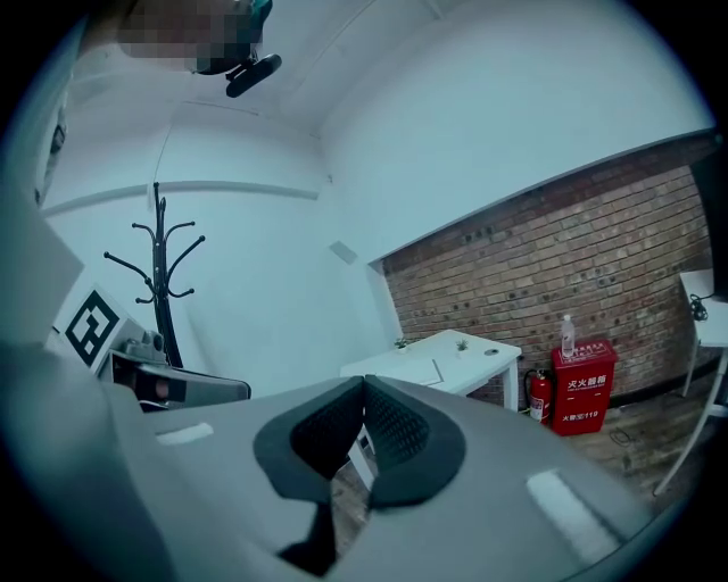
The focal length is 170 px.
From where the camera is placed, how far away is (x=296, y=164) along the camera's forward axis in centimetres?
126.9

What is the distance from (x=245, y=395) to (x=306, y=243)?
1.247m

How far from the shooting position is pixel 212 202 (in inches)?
32.63

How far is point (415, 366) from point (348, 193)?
1406mm

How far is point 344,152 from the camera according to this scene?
1.324 m

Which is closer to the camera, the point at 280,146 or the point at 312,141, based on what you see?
the point at 280,146

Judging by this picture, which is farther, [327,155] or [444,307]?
[327,155]

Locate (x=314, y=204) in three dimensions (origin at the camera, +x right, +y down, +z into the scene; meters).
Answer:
(-0.428, -0.768, 1.388)

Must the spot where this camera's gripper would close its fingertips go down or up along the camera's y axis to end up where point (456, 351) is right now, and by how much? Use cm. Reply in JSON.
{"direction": "down", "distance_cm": 25.6}

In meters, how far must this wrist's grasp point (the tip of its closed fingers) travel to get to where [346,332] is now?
1.206

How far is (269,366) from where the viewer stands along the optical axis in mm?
874

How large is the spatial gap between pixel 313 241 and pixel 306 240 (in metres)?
0.059

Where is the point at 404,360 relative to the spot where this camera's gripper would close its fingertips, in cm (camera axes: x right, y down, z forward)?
(23.4, 33.2, 78.5)

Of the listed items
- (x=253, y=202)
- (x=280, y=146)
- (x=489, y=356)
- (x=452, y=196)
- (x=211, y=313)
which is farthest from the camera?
(x=280, y=146)

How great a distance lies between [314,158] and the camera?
1.436 meters

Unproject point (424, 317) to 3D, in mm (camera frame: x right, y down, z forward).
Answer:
(481, 208, 1282)

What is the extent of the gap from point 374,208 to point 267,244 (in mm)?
809

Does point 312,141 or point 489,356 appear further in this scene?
point 312,141

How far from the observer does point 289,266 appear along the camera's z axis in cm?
111.7

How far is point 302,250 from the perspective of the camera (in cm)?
121.0

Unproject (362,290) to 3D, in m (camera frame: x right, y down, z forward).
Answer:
(-0.006, -0.005, 1.411)

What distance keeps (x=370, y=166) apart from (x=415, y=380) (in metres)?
1.453

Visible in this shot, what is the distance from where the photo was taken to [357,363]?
107.7 centimetres

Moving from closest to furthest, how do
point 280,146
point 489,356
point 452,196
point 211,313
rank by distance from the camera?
point 489,356
point 211,313
point 452,196
point 280,146

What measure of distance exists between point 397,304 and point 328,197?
1147 mm

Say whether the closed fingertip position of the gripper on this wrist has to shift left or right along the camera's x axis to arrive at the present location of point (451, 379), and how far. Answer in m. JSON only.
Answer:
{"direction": "right", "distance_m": 0.345}

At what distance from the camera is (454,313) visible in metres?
1.108
